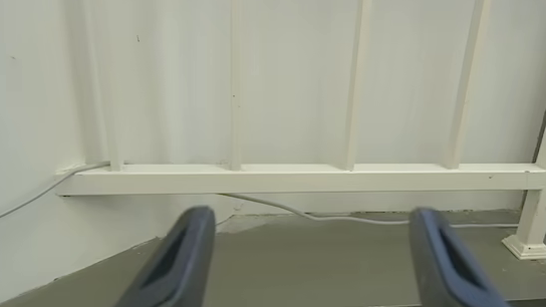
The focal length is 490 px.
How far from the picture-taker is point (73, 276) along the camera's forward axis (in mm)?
825

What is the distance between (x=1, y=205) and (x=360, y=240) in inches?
24.97

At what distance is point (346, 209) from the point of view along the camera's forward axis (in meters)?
1.10

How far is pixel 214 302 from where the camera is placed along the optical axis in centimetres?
76.8

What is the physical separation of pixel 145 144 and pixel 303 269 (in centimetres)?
36.1

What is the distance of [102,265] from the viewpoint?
0.86 m

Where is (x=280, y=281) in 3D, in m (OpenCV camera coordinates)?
(0.012, 0.221, 0.831)

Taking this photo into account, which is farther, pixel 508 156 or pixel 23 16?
pixel 508 156

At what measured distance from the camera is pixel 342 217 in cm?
105.8

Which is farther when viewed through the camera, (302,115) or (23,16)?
(302,115)

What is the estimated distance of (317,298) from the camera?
789 mm

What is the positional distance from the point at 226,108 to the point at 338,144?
10.21 inches

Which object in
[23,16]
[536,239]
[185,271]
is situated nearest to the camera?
[185,271]

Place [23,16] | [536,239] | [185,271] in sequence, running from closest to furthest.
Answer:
1. [185,271]
2. [23,16]
3. [536,239]

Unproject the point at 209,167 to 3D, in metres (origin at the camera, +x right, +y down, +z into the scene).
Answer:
(-0.107, 0.023, 0.826)

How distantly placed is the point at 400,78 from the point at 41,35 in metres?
0.68

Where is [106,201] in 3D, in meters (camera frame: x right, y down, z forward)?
(-0.288, 0.083, 0.855)

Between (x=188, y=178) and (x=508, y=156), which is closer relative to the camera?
(x=188, y=178)

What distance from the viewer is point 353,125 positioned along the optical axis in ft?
2.68

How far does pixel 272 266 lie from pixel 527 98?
690 mm

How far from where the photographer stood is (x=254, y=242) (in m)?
0.96

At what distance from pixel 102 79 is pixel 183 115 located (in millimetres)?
201

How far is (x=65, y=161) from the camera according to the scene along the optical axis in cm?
77.5
